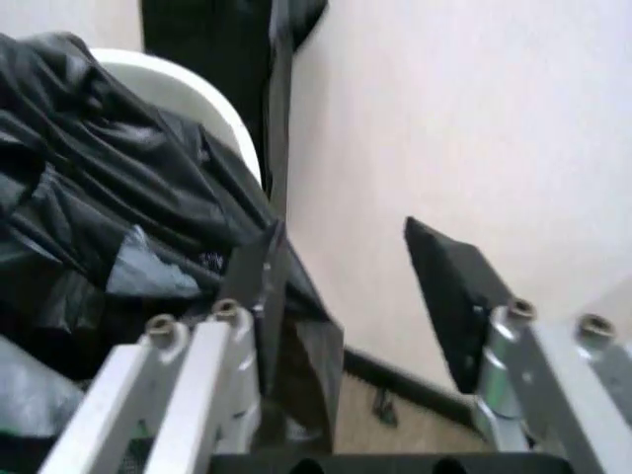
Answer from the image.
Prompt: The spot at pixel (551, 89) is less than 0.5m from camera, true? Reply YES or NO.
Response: YES.

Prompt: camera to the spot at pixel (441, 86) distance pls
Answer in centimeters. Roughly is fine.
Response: 41

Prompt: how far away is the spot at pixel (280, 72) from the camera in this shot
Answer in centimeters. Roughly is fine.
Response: 36

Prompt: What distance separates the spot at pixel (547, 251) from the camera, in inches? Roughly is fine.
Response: 18

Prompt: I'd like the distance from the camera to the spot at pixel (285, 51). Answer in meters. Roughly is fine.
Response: 0.36

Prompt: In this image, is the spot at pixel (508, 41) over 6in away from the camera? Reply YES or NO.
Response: YES.

